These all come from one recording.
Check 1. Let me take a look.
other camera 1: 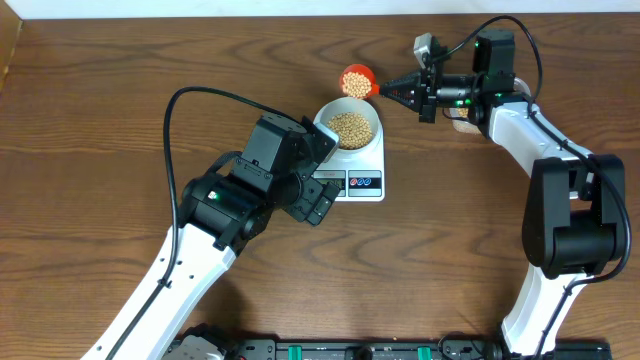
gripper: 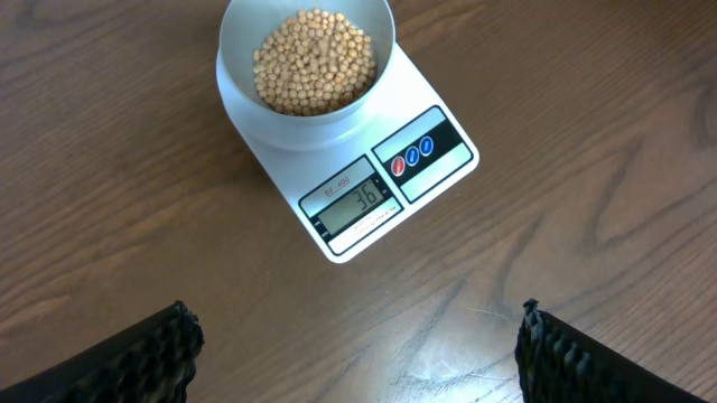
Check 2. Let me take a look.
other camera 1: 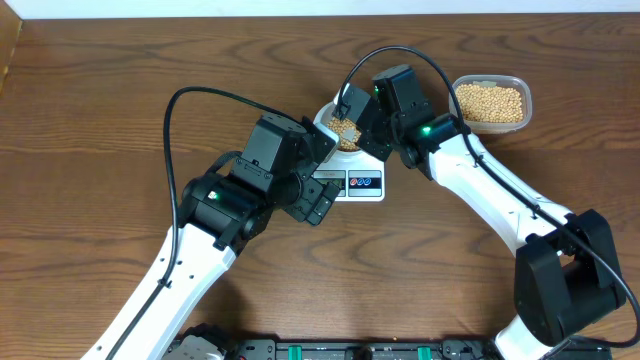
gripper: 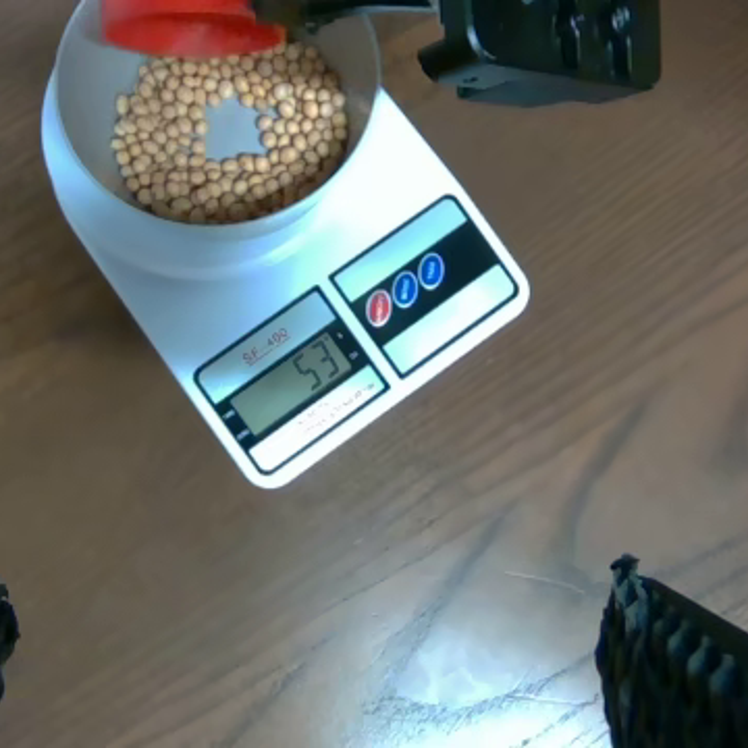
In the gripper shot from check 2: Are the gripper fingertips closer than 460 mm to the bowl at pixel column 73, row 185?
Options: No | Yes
Yes
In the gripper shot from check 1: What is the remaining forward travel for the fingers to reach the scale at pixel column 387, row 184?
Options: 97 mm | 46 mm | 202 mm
202 mm
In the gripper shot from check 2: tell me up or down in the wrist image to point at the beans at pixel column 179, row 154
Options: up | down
up
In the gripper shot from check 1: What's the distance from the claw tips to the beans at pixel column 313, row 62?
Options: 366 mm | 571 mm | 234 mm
234 mm
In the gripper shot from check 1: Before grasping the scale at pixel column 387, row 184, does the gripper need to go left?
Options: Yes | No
No
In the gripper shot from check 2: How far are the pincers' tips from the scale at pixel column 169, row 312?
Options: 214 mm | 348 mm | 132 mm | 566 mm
214 mm
